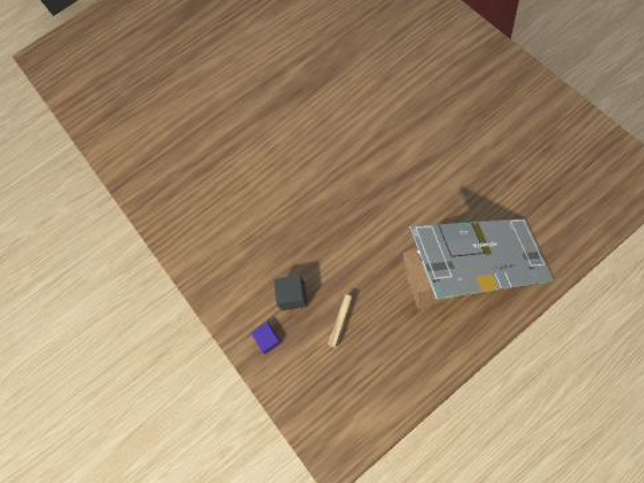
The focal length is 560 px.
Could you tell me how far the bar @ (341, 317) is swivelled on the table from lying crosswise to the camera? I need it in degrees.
Roughly 70 degrees
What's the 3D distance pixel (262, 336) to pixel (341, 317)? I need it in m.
Roughly 0.132 m
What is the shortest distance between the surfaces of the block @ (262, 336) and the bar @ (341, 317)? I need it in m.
Roughly 0.080 m
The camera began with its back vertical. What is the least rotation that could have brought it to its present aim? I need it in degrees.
Roughly 67 degrees
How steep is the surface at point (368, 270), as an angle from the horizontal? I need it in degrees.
Roughly 0 degrees
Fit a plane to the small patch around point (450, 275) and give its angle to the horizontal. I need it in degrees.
Roughly 33 degrees
